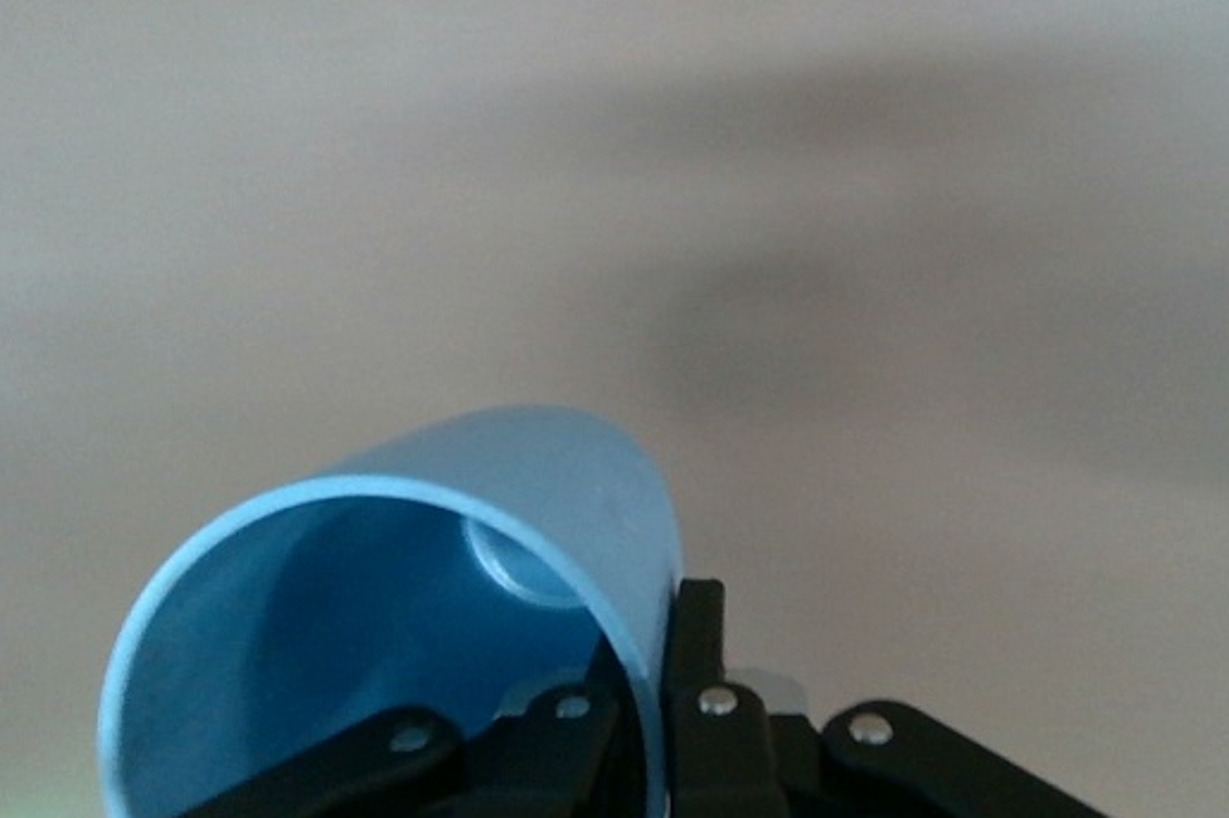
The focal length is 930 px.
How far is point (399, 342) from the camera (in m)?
0.398
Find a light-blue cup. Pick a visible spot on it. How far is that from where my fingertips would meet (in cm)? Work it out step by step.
Where the fingertips would meet: at (668, 628), depth ~ 16.4 cm
Light-blue cup: at (449, 573), depth ~ 20.6 cm
Forward = object depth - fingertip depth = 20.6 - 16.4 = 4.2 cm
Right of the fingertips ~ -5.2 cm
Down from the fingertips ~ 0.3 cm
Distance = sqrt(forward**2 + right**2 + down**2) = sqrt(4.2**2 + (-5.2)**2 + 0.3**2) = 6.7 cm
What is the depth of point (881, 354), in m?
0.325
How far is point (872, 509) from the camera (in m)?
0.342
